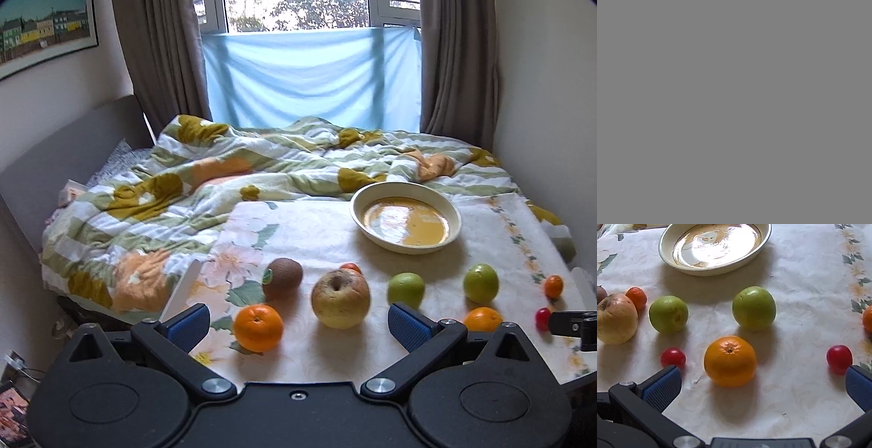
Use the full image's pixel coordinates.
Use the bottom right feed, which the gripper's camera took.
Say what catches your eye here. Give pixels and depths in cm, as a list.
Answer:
- yellow apple (614, 318): 30.9 cm
- floral table (813, 273): 36.5 cm

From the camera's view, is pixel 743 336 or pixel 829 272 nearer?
pixel 743 336

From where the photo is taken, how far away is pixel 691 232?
1.509 feet

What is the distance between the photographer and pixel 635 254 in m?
0.467

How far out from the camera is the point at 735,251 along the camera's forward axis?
41.1 cm

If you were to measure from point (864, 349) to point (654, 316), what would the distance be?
0.267 meters

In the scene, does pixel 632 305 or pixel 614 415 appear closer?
pixel 614 415

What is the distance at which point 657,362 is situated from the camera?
0.326 m

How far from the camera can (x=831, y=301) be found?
0.334 metres

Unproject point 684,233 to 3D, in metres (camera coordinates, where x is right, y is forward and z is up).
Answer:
(-0.099, 0.460, 0.193)

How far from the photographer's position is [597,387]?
1.047ft

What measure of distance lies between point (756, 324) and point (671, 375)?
195 mm

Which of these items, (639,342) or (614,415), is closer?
(614,415)

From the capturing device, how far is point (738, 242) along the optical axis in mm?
423

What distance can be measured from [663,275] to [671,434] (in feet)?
1.263

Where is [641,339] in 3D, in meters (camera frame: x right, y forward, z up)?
(-0.132, 0.350, -0.008)

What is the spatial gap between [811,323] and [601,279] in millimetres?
387

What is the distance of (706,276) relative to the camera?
39.6 centimetres
